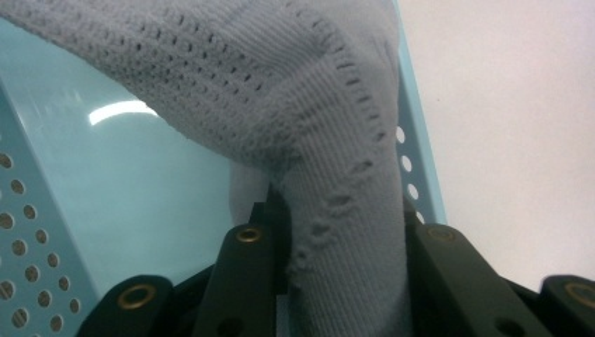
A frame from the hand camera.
How far away does the spot at pixel column 315, row 52 sit from the point where this was shot (cm)? Answer: From the lens, the spot at pixel column 315, row 52 is about 7.2cm away.
How far away does the spot at pixel column 460, row 169 sit from the point where this was shot (cm)? Answer: From the lens, the spot at pixel column 460, row 169 is about 24.1cm away.
How far away does the spot at pixel column 543, row 167 sit from the point where this was shot (cm)? Answer: From the lens, the spot at pixel column 543, row 167 is about 25.7cm away.
